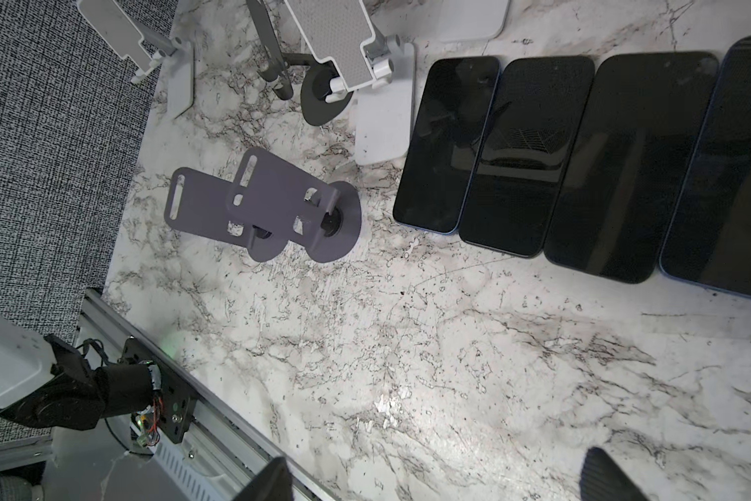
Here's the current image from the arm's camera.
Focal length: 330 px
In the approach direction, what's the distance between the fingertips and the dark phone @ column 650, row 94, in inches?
7.7 in
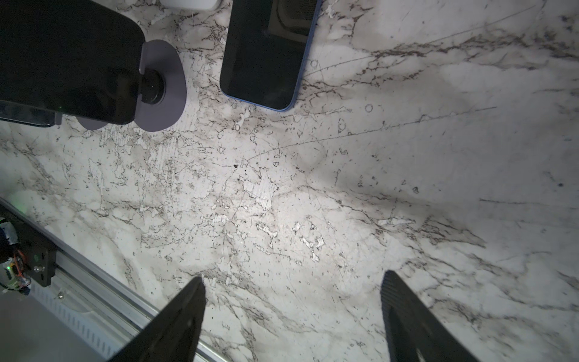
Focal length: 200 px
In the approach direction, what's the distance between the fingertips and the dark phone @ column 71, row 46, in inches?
3.7 in
